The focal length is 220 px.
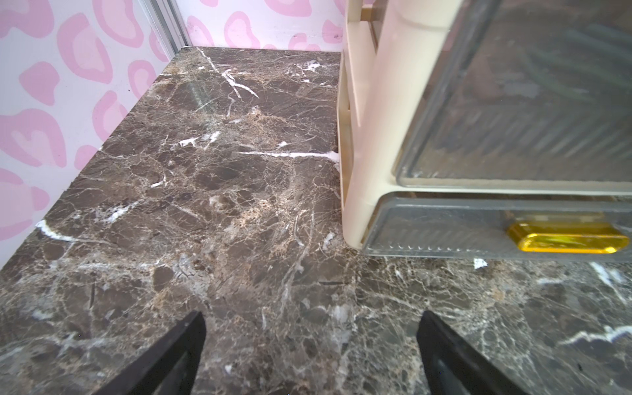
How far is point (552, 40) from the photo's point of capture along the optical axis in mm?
55

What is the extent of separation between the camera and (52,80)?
0.774 feet

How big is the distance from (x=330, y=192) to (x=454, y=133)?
5.13 inches

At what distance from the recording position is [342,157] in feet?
0.647

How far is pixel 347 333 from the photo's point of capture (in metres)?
0.145

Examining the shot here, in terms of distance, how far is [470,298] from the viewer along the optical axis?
153 mm

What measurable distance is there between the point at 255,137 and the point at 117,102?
0.737ft

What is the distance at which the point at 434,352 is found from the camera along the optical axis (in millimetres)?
82

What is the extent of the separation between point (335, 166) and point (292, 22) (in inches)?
10.50

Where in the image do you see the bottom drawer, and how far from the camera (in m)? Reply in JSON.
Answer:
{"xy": [445, 228], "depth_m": 0.122}

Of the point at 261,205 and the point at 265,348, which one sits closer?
the point at 265,348

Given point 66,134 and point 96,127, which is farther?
point 96,127

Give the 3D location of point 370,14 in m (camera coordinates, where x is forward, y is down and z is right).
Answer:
(0.172, -0.133, 0.048)

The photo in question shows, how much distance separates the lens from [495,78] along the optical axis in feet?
0.204

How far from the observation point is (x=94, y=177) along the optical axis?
0.712ft

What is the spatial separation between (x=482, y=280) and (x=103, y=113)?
1.451 feet

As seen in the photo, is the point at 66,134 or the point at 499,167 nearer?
the point at 499,167

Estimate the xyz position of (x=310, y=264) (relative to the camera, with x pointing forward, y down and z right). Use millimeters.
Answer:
(168, 48, 1)
